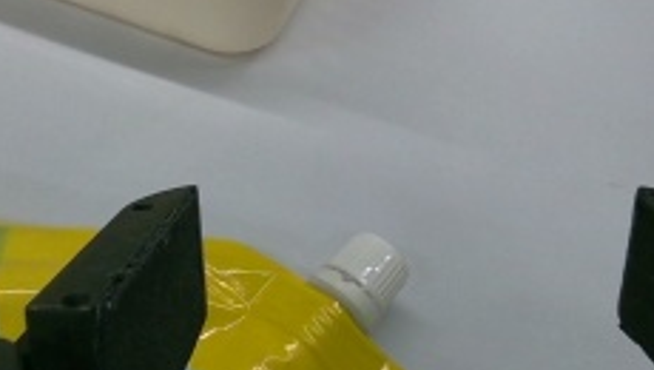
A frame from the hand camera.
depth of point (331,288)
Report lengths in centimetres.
I'd say 15.8 centimetres.

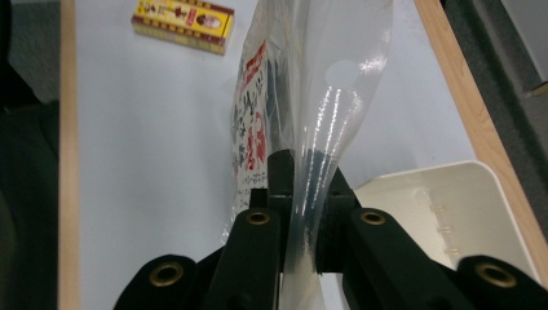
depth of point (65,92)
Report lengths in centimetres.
I'd say 33.8 centimetres.

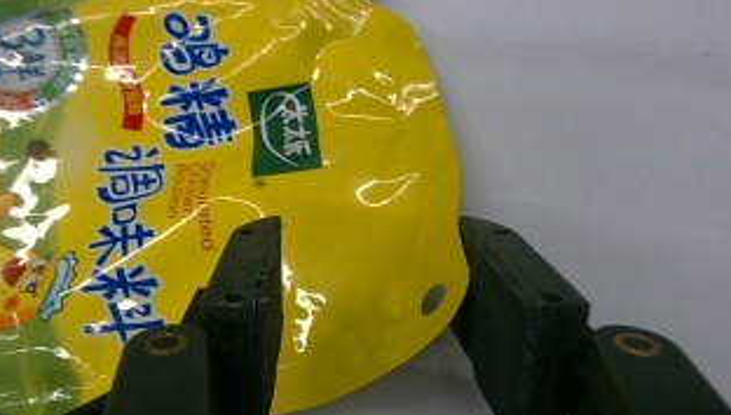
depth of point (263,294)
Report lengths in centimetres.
I'd say 7.4 centimetres.

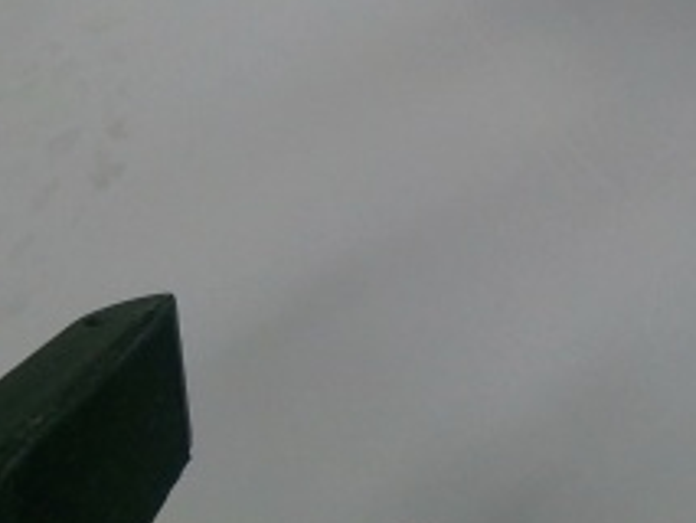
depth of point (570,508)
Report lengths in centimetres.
I'd say 15.0 centimetres.

